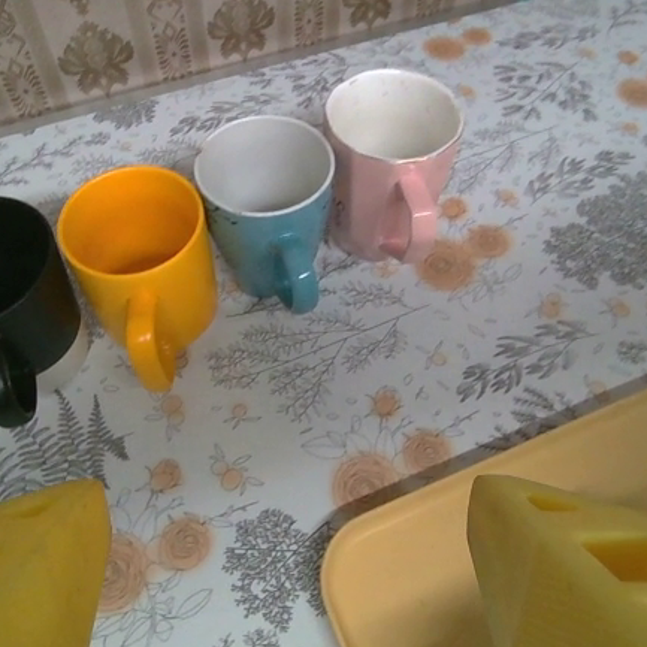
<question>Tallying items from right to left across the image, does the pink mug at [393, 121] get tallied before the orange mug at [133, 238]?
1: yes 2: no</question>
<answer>1</answer>
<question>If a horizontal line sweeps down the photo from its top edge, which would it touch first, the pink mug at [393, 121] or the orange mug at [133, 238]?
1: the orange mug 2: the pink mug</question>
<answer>2</answer>
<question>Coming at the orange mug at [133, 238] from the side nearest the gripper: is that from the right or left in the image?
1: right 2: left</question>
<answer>1</answer>
